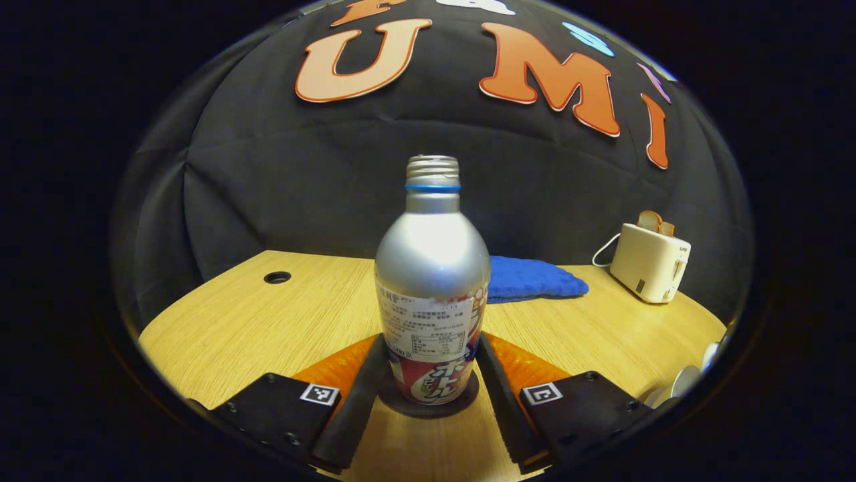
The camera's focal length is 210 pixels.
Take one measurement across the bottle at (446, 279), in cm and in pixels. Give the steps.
Physical span ≈ 5.2 cm
Opposite edges: (375, 279), (489, 279)
Apparent span = 489 − 375 = 114 px
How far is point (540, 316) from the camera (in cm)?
23.6
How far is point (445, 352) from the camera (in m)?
0.095
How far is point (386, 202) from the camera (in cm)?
33.1
